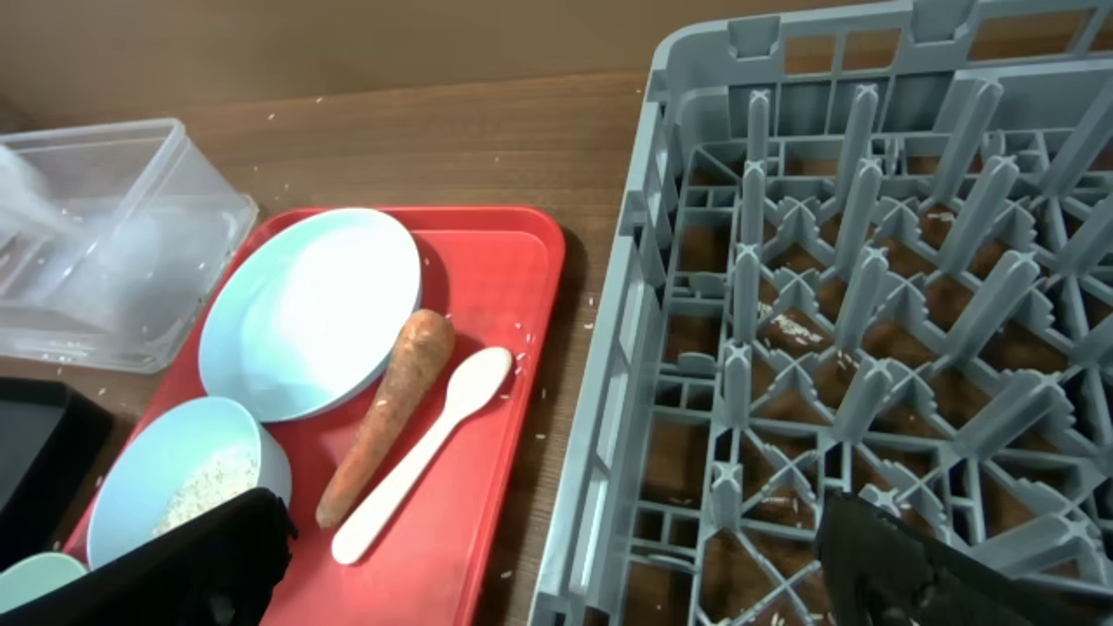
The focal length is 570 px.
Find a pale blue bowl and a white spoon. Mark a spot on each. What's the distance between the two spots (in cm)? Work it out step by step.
Pale blue bowl: pixel (131, 456), depth ≈ 36.1 cm
White spoon: pixel (426, 451), depth ≈ 34.5 cm
Difference across the image ≈ 19.6 cm
Depth difference = 36.1 - 34.5 = 1.6 cm
Straight-line distance = √(difference across the image² + depth difference²) = √(19.6² + 1.6²) = 19.7 cm
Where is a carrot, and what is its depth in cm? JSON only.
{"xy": [385, 418], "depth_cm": 34.7}
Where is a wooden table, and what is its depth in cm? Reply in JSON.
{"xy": [489, 146], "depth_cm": 49.4}
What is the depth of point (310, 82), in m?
0.61
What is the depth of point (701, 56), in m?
0.35
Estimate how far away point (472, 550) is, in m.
0.31
